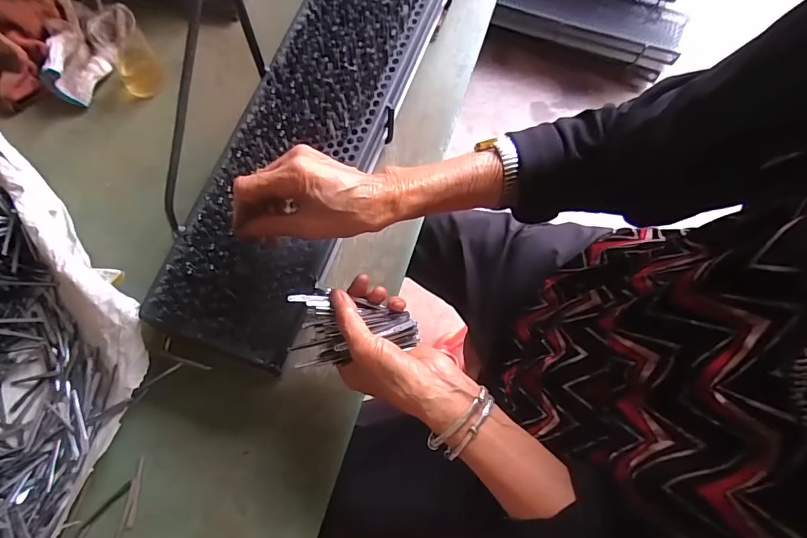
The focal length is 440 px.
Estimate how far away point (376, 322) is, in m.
0.363
